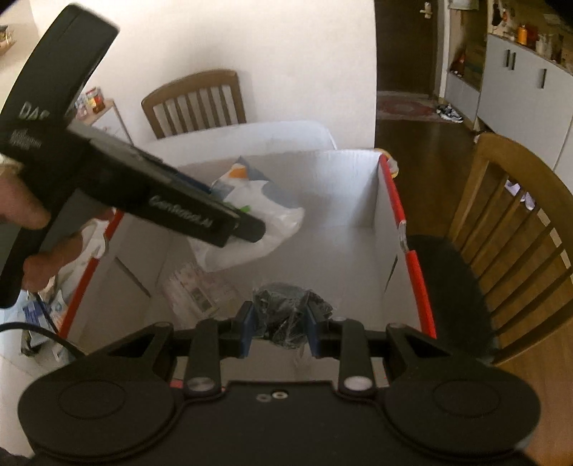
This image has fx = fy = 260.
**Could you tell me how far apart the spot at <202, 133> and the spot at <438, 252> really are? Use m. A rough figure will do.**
Around 0.68 m

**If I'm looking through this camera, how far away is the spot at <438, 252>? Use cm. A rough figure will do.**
Around 64 cm

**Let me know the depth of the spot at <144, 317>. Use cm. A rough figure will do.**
Around 28 cm

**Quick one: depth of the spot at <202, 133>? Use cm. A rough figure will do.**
Around 56 cm

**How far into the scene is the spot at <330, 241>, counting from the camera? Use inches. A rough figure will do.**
Around 12 in

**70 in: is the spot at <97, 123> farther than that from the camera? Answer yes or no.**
No

